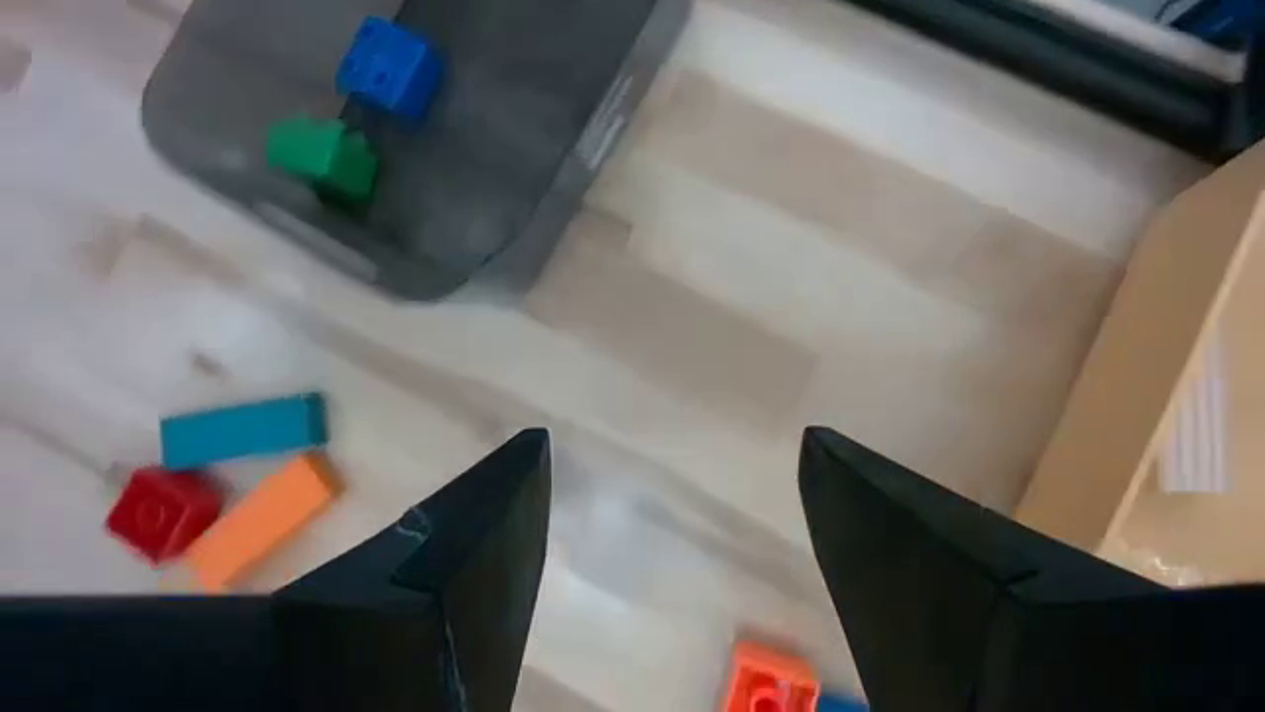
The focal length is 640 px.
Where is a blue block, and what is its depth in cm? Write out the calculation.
Pixel: (273, 426)
Edges: (163, 444), (325, 417)
Apparent span = sqrt((325 - 163)^2 + (444 - 417)^2) = 164 px
Physical span: about 7.5 cm
Depth = focal length * physical span / apparent span = 640 * 7.5 / 164 = 29.3 cm
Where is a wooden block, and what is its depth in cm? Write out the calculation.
Pixel: (291, 495)
Edges: (197, 575), (329, 465)
Apparent span = sqrt((329 - 197)^2 + (575 - 465)^2) = 172 px
Physical span: about 7.5 cm
Depth = focal length * physical span / apparent span = 640 * 7.5 / 172 = 27.9 cm
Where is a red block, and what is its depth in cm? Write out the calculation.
Pixel: (165, 513)
Edges: (129, 482), (199, 534)
Apparent span = sqrt((199 - 129)^2 + (534 - 482)^2) = 87 px
Physical span: about 3.7 cm
Depth = focal length * physical span / apparent span = 640 * 3.7 / 87 = 27.2 cm
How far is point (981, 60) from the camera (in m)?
0.27
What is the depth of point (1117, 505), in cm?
18.2
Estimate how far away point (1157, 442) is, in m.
0.18
